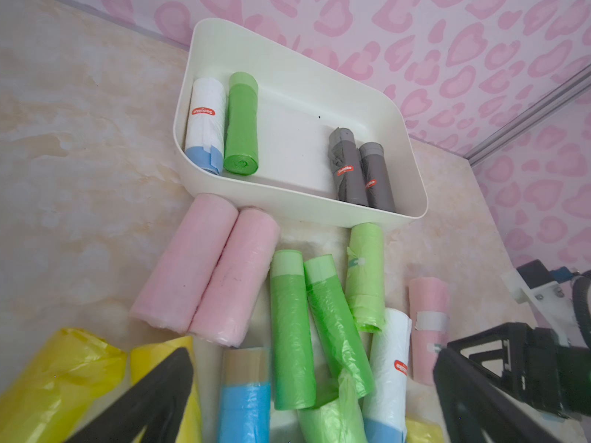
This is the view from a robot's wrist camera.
Does the white roll at pixel (208,103) miss out on being the less distant of it and the yellow roll at pixel (146,356) from the lens? Answer: yes
If the gripper always grabs whichever remaining object is closest to the camera, would it grab the white roll at pixel (208,103) earlier than the yellow roll at pixel (146,356)? Answer: no
To touch the pale green roll at pixel (363,282) and then the white roll at pixel (208,103), should the gripper travel to the right or left? Answer: left
Reading the picture like a line of English text, which of the yellow roll at pixel (146,356) or the pale green roll at pixel (363,282) would you reach first? Answer: the yellow roll
If the photo were rotated 90 degrees clockwise, which would be further left: the yellow roll at pixel (146,356) or the pale green roll at pixel (363,282)? Answer: the yellow roll
In OpenGL-style texture coordinates with v = 0 at the bottom of the image, which has the smaller v, the pale green roll at pixel (363,282) or the yellow roll at pixel (146,356)? Answer: the yellow roll
